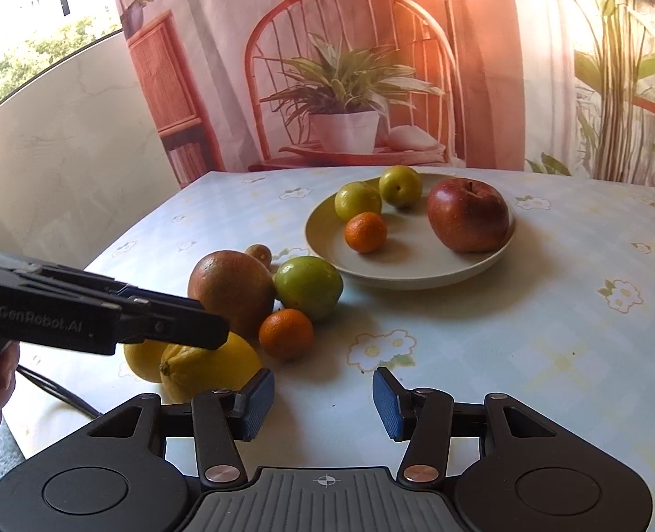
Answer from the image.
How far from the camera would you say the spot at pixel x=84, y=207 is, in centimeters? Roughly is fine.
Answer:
~89 cm
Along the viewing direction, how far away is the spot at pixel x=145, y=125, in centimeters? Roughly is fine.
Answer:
~89 cm
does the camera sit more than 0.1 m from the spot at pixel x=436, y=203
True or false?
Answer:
true
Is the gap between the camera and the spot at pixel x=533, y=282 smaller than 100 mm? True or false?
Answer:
false
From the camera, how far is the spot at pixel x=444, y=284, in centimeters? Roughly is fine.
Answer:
~23 cm
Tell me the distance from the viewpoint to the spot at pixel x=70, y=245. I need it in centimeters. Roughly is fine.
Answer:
~91 cm
